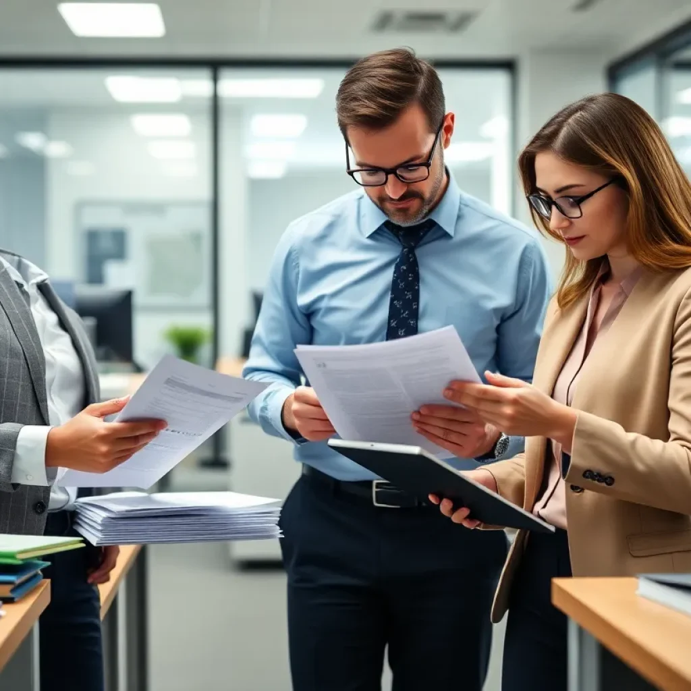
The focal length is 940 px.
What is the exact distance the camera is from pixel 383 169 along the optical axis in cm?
162

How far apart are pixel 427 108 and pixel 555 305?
0.41m

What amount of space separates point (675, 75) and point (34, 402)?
4.95m

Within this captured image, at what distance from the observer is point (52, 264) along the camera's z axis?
21.0 feet

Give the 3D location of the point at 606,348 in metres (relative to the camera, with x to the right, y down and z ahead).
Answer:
(0.38, 0.00, 1.37)

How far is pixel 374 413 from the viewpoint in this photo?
143 centimetres

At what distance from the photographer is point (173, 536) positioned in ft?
4.90

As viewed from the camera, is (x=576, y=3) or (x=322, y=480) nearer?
(x=322, y=480)

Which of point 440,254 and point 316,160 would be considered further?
point 316,160

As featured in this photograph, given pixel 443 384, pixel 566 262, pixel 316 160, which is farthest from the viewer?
pixel 316 160

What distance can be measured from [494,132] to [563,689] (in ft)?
18.5

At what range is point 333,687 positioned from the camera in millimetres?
1693

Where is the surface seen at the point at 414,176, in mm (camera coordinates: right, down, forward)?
(122, -299, 1652)

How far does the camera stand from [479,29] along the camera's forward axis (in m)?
5.81

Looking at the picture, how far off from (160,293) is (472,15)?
9.12ft

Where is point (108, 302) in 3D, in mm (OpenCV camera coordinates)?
(-1129, -204, 4453)

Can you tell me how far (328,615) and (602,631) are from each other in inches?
28.9

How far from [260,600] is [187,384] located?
2.94 metres

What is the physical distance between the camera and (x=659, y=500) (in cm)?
126

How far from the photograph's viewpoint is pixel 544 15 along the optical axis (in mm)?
5508

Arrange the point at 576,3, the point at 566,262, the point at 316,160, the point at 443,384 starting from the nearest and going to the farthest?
the point at 443,384, the point at 566,262, the point at 576,3, the point at 316,160

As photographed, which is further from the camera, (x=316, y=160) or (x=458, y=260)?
(x=316, y=160)

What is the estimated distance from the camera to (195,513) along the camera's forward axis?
151cm
